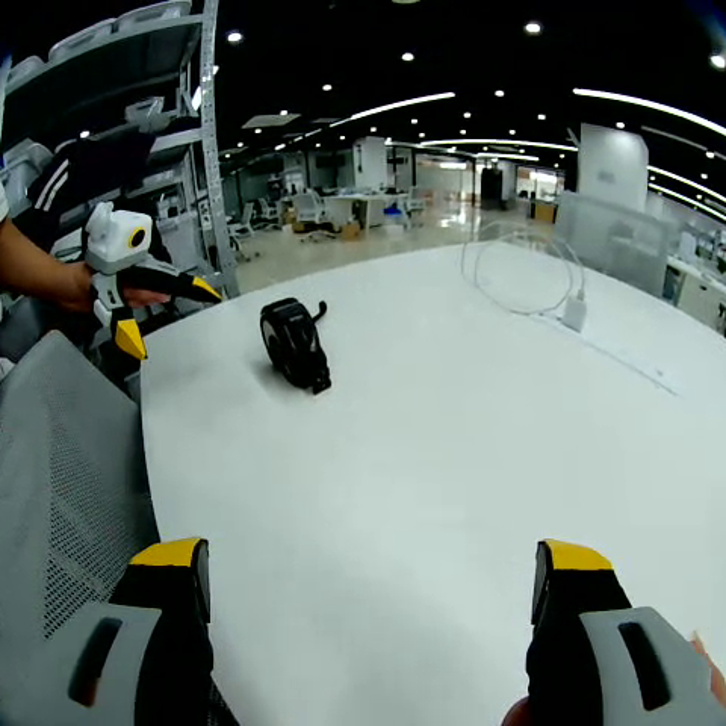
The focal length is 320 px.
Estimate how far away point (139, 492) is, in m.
0.25
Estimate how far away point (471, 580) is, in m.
0.17
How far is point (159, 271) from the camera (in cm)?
31.8
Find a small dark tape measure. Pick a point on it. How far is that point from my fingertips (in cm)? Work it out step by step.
Where the fingertips would meet: at (383, 531), depth ≈ 12.5 cm
Small dark tape measure: at (298, 344), depth ≈ 32.0 cm
Forward = object depth - fingertip depth = 32.0 - 12.5 = 19.5 cm
Right of the fingertips ≈ -8.1 cm
Down from the fingertips ≈ -10.4 cm
Total distance = √(forward² + right² + down²) = √(19.5² + (-8.1)² + (-10.4)²) = 23.5 cm
